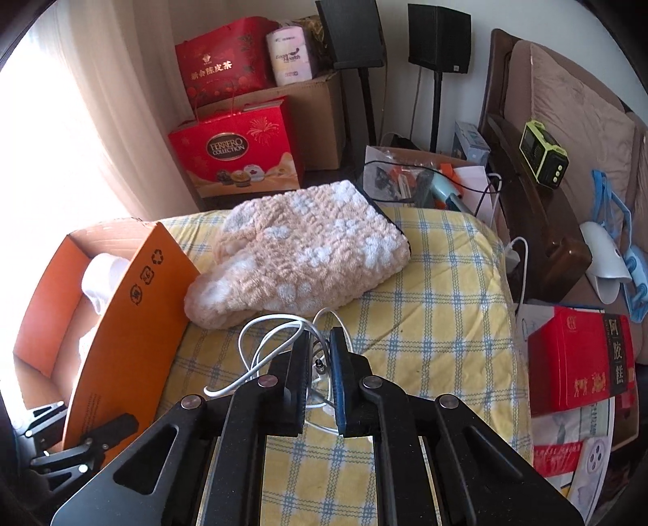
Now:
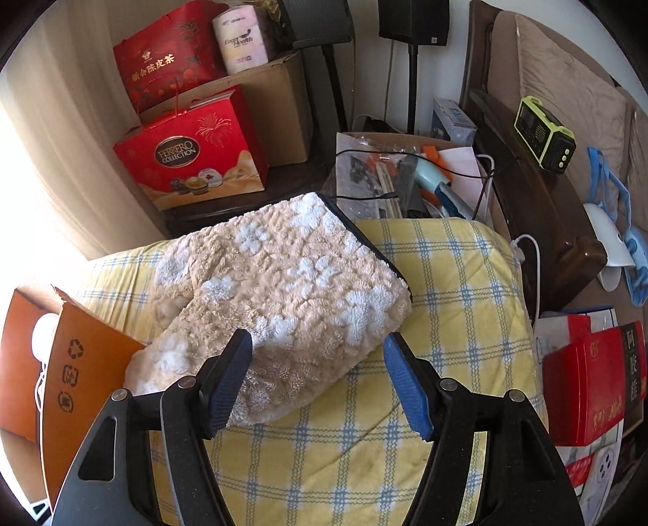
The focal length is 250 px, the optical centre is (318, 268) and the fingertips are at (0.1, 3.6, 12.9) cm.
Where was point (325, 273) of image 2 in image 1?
[352, 227]
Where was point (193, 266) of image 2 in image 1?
[258, 218]
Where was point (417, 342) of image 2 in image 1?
[413, 284]
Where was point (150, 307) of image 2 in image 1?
[214, 248]
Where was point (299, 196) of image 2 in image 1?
[337, 182]
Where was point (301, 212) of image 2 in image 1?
[338, 191]
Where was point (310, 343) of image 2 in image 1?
[341, 260]
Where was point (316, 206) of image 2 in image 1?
[349, 188]
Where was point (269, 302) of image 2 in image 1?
[313, 241]
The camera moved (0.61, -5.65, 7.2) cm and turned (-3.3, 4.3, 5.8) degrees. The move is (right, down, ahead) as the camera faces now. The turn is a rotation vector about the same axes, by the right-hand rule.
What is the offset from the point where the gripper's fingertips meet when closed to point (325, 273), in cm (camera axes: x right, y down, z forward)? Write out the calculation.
Match in image 1: (352, 227)
Lens distortion: small
Without the rotation = (352, 227) rotated by (3.3, -4.3, -5.8) degrees = (328, 210)
Disparity in y = 210 - 273 = -63 px
Pixels from centre = 210 - 268 = -58 px
Depth = (focal length · move down - pixels from centre · move ahead) / disparity = (250 · (-5.65) - (-58) · 7.2) / (-63) = (-1412.5 - (-417.6)) / (-63) = -994.9 / (-63) = 15.8 cm
Right of the camera = (x - centre x) · depth / focal length = (325 - 318) · 15.8 / 250 = 0.4 cm
Down from the camera = (y - centre y) · depth / focal length = (273 - 268) · 15.8 / 250 = 0.3 cm
Offset = (right, down, depth) - fingertips = (0.4, 0.3, 15.8) - (0.1, 3.6, 12.9) = (0.3, -3.3, 2.9) cm
Would closing now pinch that exact spot? no
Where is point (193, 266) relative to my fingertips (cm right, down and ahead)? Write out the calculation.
Match in image 1: (258, 218)
Lens distortion: small
Without the rotation = (258, 218) rotated by (3.3, -4.3, -5.8) degrees = (231, 209)
Disparity in y = 209 - 266 = -57 px
Pixels from centre = 209 - 268 = -59 px
Depth = (focal length · move down - pixels from centre · move ahead) / disparity = (250 · (-5.65) - (-59) · 7.2) / (-57) = (-1412.5 - (-424.8)) / (-57) = -987.7 / (-57) = 17.3 cm
Right of the camera ≈ -9.5 cm
Down from the camera ≈ -0.2 cm
Offset = (right, down, depth) - fingertips = (-9.5, -0.2, 17.3) - (0.1, 3.6, 12.9) = (-9.6, -3.8, 4.4) cm
Would closing now pinch that exact spot? no
